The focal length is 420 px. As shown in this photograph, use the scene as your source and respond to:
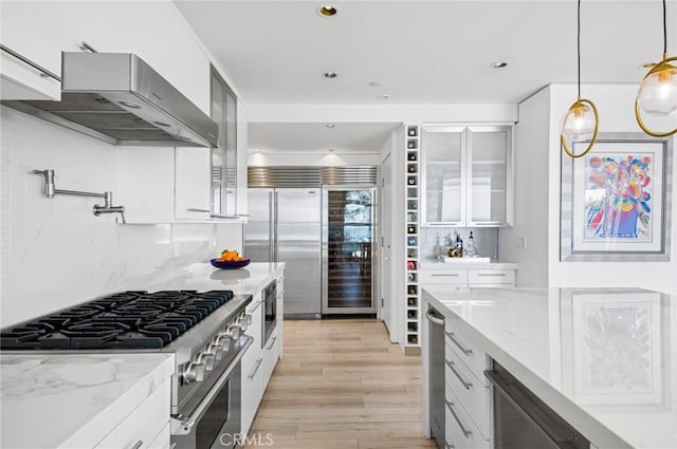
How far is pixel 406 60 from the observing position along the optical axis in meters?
3.19

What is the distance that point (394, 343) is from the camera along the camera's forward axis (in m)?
4.59

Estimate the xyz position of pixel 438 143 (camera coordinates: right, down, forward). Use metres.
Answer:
(1.07, -0.87, 4.51)

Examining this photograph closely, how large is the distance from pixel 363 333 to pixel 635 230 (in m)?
2.97

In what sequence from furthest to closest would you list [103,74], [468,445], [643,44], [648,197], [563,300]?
1. [648,197]
2. [643,44]
3. [563,300]
4. [468,445]
5. [103,74]

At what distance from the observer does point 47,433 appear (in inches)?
29.1

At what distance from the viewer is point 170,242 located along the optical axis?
279 centimetres

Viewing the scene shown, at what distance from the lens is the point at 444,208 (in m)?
4.53

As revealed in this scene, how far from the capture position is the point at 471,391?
169 cm

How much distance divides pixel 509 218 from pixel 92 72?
13.5 ft

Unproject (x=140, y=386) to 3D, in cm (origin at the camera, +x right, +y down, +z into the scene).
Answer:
(-47, 38, 99)

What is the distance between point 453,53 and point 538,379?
8.59 ft

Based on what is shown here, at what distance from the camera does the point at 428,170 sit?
4.51 m

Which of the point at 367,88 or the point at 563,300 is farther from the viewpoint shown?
the point at 367,88

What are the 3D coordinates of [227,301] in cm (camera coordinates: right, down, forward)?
(-53, 37, 203)

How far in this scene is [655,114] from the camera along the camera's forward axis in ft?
5.36

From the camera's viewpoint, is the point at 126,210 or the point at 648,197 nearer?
the point at 126,210

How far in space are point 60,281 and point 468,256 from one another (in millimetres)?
3953

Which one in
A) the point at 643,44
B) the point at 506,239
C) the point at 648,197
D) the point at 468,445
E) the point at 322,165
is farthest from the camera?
the point at 322,165

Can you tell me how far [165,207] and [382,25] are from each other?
1.68 meters

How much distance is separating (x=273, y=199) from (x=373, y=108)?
2200 millimetres

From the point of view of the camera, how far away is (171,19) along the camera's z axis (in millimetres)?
2273

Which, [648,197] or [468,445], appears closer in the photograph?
[468,445]
